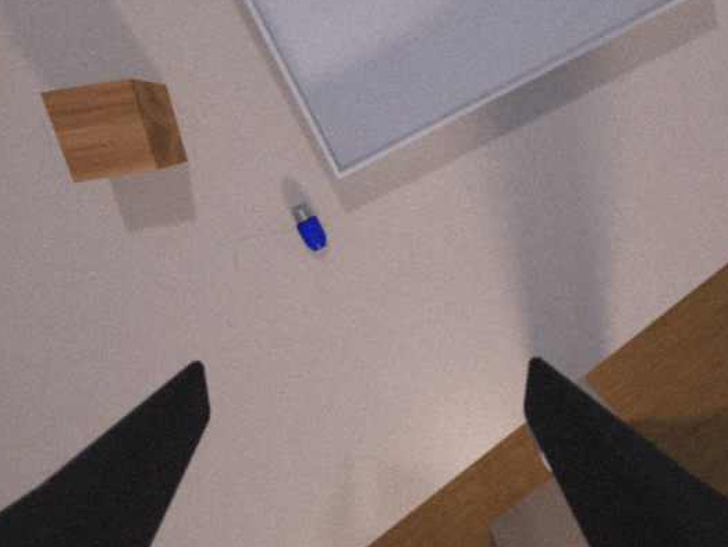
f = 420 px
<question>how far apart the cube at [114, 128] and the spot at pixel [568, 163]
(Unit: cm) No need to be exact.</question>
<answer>Roughly 35 centimetres.</answer>
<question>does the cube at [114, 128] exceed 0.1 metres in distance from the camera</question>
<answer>Yep.</answer>
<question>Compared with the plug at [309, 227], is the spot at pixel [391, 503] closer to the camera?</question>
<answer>Nope.</answer>
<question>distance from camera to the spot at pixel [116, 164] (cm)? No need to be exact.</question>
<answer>Roughly 28 centimetres.</answer>
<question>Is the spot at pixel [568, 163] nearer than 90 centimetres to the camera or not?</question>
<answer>Yep.</answer>
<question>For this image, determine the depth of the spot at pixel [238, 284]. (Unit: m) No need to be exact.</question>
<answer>Roughly 0.38 metres.</answer>
